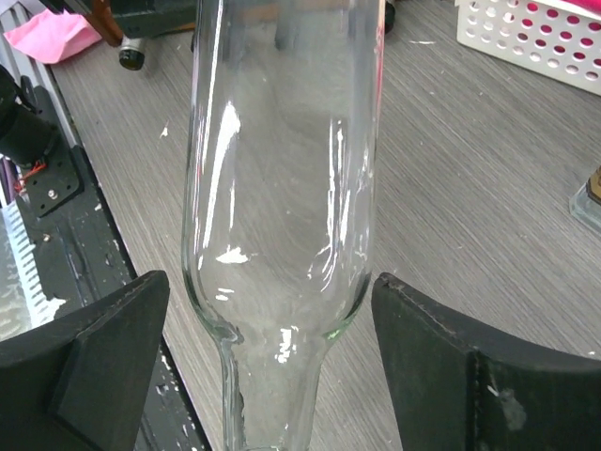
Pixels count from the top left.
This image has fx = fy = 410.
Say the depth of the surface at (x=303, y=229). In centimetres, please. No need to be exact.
13 centimeters

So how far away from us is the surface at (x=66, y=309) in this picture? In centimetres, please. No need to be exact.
42 centimeters

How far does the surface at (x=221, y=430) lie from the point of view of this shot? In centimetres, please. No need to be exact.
34 centimeters

